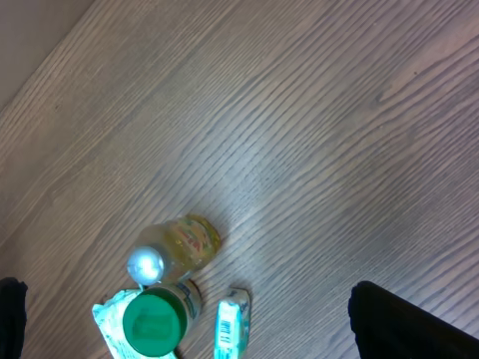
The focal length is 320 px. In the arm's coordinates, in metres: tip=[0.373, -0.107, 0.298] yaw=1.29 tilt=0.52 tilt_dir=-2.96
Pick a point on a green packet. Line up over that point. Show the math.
Green packet: at (235, 313)
Going straight down, the gripper lands at: (261, 215)
Error right in the picture ≈ -0.024 m
Error up in the picture ≈ -0.101 m
Picture right, in the arm's axes = (cos(yaw), sin(yaw)) = (cos(1.29), sin(1.29)) = (0.277, 0.961)
Picture up, in the arm's axes = (-sin(yaw), cos(yaw)) = (-0.961, 0.277)
Move = error right * picture right + error up * picture up = -0.024 * (0.277, 0.961) + (-0.101) * (-0.961, 0.277) = (0.090, -0.051) m
Target = tip + move = (0.373, -0.107) + (0.090, -0.051) = (0.463, -0.158) m
Length of the move = sqrt(0.090^2 + (-0.051)^2) = 0.103 m
Lined up already (within 0.02 m)? 0.103 >= 0.02, so no
